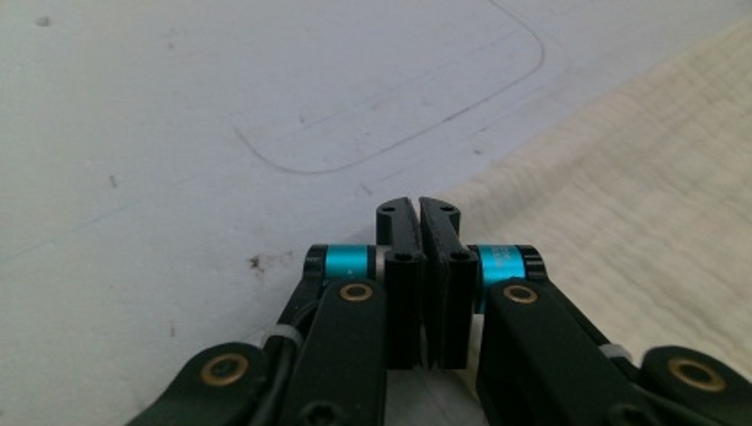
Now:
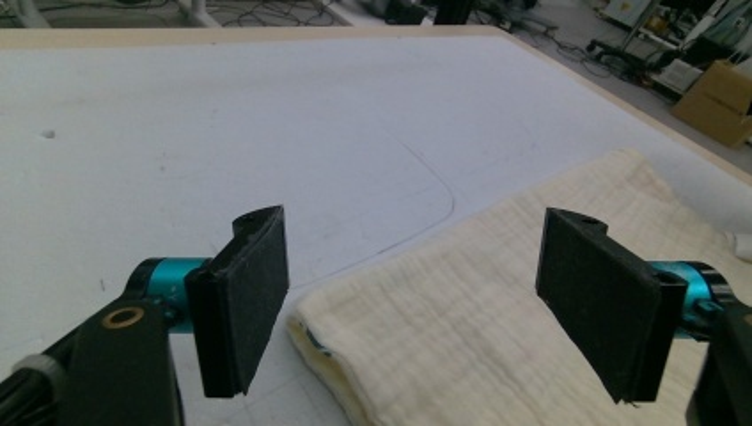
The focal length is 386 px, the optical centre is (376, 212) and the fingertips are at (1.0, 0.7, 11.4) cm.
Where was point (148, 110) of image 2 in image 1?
out of view
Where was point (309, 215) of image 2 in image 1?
[351, 84]
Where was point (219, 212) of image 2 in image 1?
[240, 89]
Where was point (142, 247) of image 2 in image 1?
[155, 136]
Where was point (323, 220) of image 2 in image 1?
[370, 88]
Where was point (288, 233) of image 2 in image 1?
[327, 108]
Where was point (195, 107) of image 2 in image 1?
out of view
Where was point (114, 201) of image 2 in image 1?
[120, 88]
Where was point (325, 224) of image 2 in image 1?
[372, 92]
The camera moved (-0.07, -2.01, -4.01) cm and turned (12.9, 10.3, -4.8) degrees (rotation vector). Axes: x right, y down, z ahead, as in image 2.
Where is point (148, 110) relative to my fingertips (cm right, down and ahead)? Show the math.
Same point in image 1: out of view, so can't triangulate
Estimated depth ≈ 22.7 cm
Right of the camera ≈ -13.6 cm
Down from the camera ≈ -6.1 cm
From the fingertips = (right, down, depth) − fingertips = (-13.6, -6.1, 22.7) − (1.0, 0.7, 11.4) = (-14.6, -6.8, 11.3) cm
Between the fingers? no
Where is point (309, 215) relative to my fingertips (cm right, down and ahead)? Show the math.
Same point in image 1: (351, 84)
Lens distortion: small
With the camera's turn undone = (351, 84) rotated by (-12.9, -10.3, 4.8) degrees = (290, 169)
Parallax in y = 169 − 215 = -46 px
Pixels from centre = 169 − 212 = -43 px
Depth = (focal length × move down − pixels from centre × move ahead) / parallax = (386 × (-2.01) − (-43) × (-4.01)) / (-46) = (-775.86 − 172.43) / (-46) = -948.29 / (-46) = 20.6 cm
Right of the camera = (x − centre x) × depth / focal length = (309 − 376) × 20.6 / 386 = -3.6 cm
Down from the camera = (y − centre y) × depth / focal length = (215 − 212) × 20.6 / 386 = 0.2 cm
From the fingertips = (right, down, depth) − fingertips = (-3.6, 0.2, 20.6) − (1.0, 0.7, 11.4) = (-4.6, -0.5, 9.2) cm
Between the fingers? no
